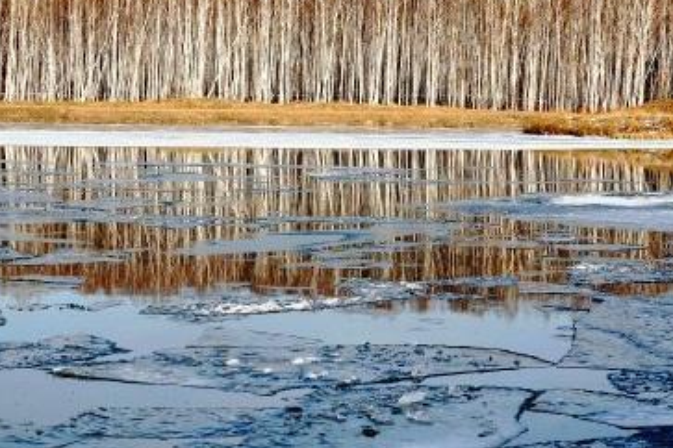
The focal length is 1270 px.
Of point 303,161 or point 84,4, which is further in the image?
point 84,4

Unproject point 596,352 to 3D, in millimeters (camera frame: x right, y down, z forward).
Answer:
(1647, 816, 8025)

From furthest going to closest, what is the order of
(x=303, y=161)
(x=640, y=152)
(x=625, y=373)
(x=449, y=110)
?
(x=449, y=110) > (x=640, y=152) > (x=303, y=161) > (x=625, y=373)

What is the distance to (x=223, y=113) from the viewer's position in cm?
5556

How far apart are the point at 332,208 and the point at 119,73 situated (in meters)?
53.6

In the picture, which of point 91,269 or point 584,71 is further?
point 584,71

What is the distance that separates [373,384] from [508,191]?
14642mm

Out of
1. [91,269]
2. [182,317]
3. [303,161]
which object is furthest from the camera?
[303,161]

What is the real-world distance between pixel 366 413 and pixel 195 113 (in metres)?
49.4

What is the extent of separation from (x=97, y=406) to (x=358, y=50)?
62.8 meters

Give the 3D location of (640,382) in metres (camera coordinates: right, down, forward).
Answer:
(1.74, 0.91, 7.23)

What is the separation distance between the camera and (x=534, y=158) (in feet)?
108

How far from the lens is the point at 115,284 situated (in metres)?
10.9

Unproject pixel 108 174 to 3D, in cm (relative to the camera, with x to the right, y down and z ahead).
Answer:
(-436, -95, 2443)

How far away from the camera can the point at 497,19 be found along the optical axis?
227ft

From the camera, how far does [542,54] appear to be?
71.1m

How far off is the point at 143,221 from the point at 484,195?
6.77 meters

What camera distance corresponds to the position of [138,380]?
725cm

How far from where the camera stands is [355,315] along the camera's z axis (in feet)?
30.9

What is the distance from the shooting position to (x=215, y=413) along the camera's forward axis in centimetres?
654

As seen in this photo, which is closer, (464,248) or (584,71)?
(464,248)

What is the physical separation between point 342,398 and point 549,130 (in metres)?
44.0

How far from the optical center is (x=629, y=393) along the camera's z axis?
695 centimetres
